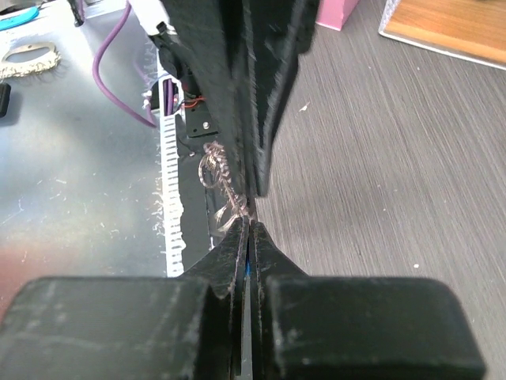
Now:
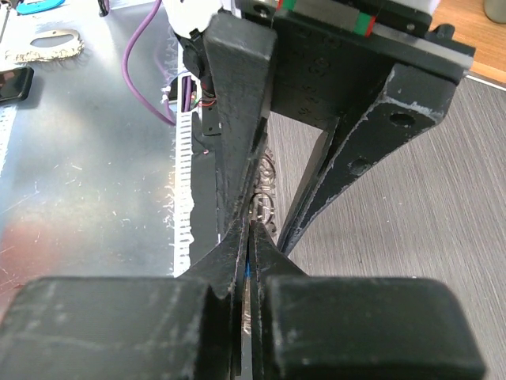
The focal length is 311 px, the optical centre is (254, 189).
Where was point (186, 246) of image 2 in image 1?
[179, 253]
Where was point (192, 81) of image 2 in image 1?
[173, 84]
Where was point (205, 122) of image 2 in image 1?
[189, 124]
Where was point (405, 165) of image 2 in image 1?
[397, 150]
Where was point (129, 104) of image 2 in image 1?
[110, 113]
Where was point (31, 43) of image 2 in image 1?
[6, 59]
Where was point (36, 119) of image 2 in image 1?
[16, 135]
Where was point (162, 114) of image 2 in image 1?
[145, 119]
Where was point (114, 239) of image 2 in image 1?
[103, 252]
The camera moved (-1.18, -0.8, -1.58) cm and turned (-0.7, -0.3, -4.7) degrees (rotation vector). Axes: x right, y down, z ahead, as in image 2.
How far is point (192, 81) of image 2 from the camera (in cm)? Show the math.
Match in image 1: (173, 84)
Lens distortion: small
Without the rotation = (173, 84) rotated by (0.7, 0.3, 4.7) degrees = (183, 74)
Shift in x = 183 - 192 = -9 px, too small to triangulate
Depth by eye ≈ 56.5 cm
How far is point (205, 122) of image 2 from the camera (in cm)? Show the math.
Match in image 1: (189, 124)
Lens distortion: small
Without the rotation = (189, 124) rotated by (0.7, 0.3, 4.7) degrees = (196, 115)
Shift in x = 196 - 205 = -9 px, too small to triangulate
Depth by eye ≈ 52.2 cm
